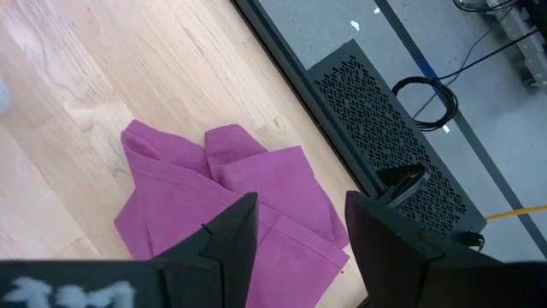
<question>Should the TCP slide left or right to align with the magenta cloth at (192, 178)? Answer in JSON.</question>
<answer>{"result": "left"}</answer>
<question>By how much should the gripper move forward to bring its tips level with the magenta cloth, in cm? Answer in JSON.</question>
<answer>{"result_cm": 12.2}</answer>
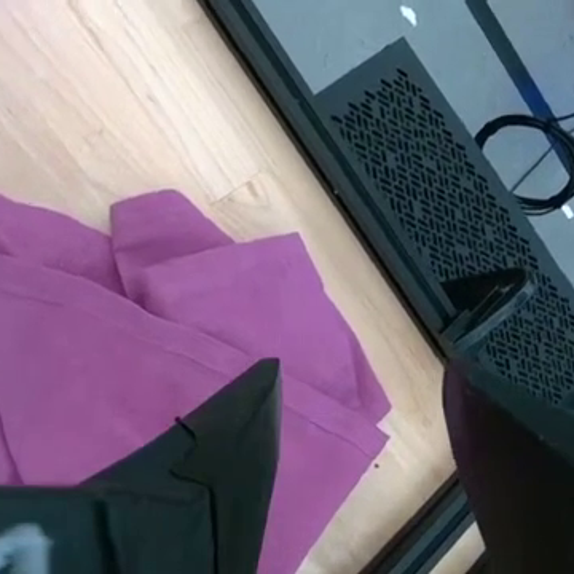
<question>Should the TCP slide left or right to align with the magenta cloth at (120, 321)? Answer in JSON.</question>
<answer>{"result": "left"}</answer>
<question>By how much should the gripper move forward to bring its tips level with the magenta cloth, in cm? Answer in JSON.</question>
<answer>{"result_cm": 11.9}</answer>
